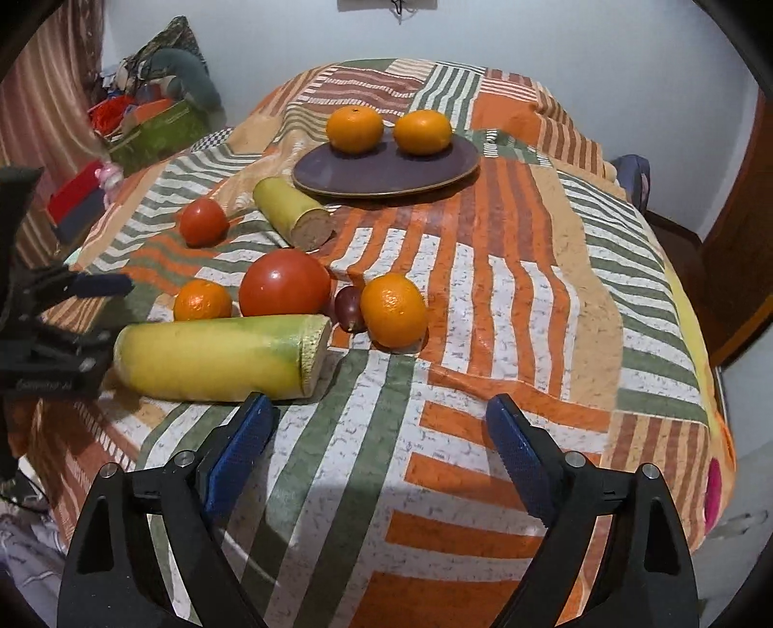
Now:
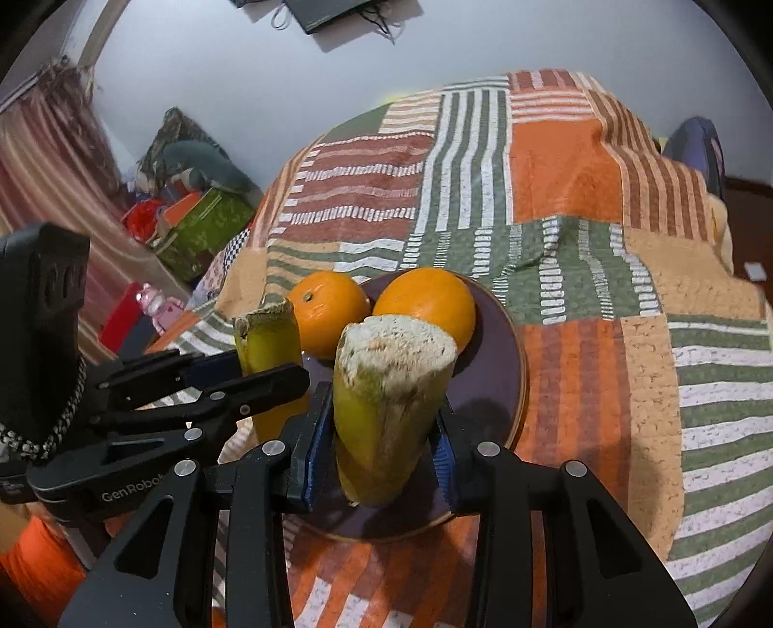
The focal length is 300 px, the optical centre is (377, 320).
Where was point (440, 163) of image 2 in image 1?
[426, 96]
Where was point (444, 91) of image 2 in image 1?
[437, 63]
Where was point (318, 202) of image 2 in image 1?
[334, 95]
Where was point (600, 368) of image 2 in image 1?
[517, 171]
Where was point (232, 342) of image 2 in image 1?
[240, 162]
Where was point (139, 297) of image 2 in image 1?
[98, 172]
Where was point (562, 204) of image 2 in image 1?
[501, 126]
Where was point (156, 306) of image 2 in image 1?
[113, 182]
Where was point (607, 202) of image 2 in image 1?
[529, 134]
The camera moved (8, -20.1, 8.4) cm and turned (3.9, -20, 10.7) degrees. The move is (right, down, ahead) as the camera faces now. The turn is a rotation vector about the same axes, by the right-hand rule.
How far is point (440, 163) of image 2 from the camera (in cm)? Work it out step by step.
Same point in image 1: (426, 96)
Lens distortion: too large to triangulate
Depth ≈ 30.2 cm
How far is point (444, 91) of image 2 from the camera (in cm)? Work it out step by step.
Same point in image 1: (437, 63)
Lens distortion: too large to triangulate
Depth ≈ 36.5 cm
